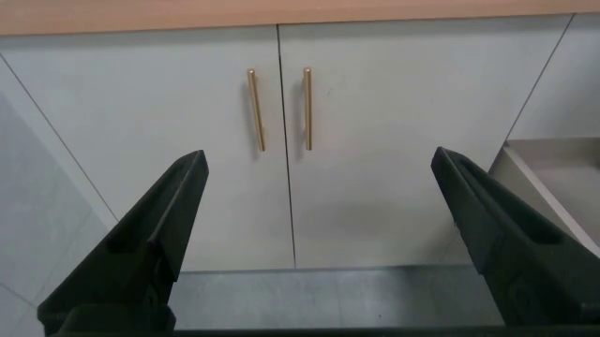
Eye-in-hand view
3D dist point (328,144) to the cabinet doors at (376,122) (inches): 3.4
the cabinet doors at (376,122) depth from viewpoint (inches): 19.5
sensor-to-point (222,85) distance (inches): 17.3
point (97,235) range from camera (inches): 24.8
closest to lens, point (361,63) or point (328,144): point (361,63)
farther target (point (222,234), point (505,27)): point (222,234)
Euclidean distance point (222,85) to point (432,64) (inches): 11.7
